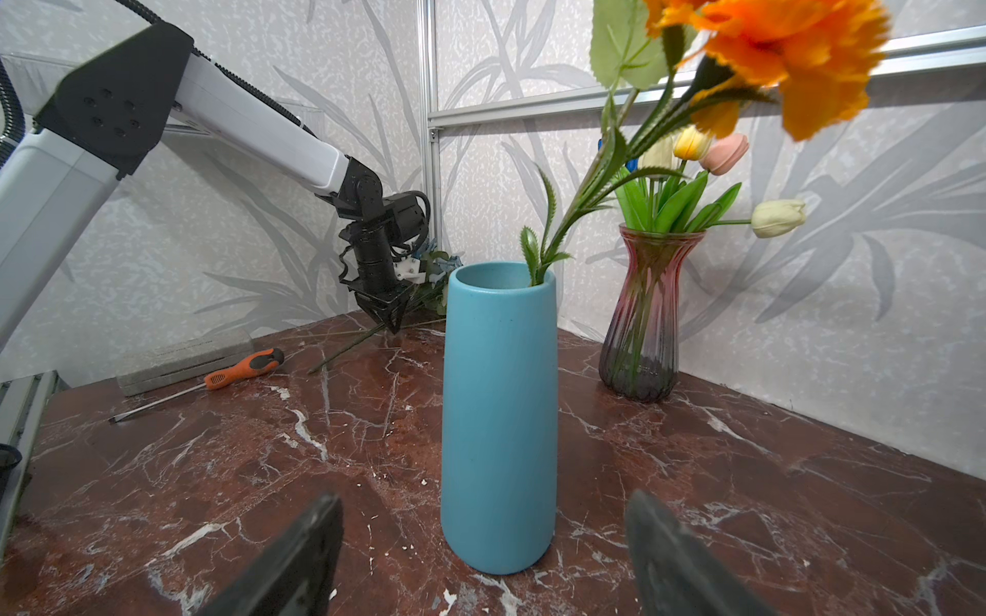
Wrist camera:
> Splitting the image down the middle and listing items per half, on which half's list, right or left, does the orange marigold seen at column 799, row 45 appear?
right
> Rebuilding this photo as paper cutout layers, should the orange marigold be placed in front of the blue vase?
yes
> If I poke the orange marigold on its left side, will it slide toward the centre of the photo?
no
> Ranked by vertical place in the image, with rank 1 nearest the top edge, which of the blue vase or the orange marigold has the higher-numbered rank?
the blue vase
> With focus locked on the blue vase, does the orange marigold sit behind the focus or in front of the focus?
in front of the focus
